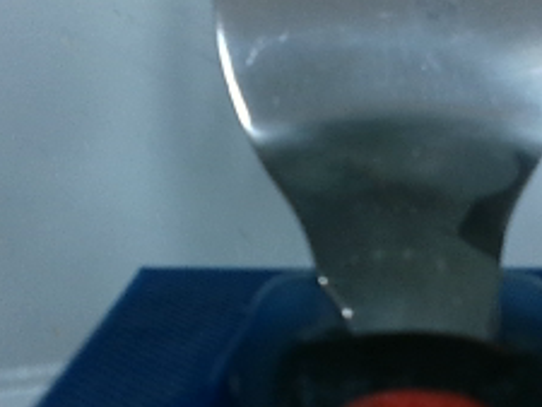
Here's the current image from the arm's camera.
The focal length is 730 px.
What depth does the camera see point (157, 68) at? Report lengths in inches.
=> That's 7 in.
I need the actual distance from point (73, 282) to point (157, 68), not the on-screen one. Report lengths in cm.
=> I get 6 cm.
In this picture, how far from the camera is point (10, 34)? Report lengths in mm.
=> 192 mm from the camera.
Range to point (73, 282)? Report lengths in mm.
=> Roughly 162 mm from the viewpoint.
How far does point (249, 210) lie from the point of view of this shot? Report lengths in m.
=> Its depth is about 0.17 m.
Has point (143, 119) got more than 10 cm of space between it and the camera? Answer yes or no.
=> yes
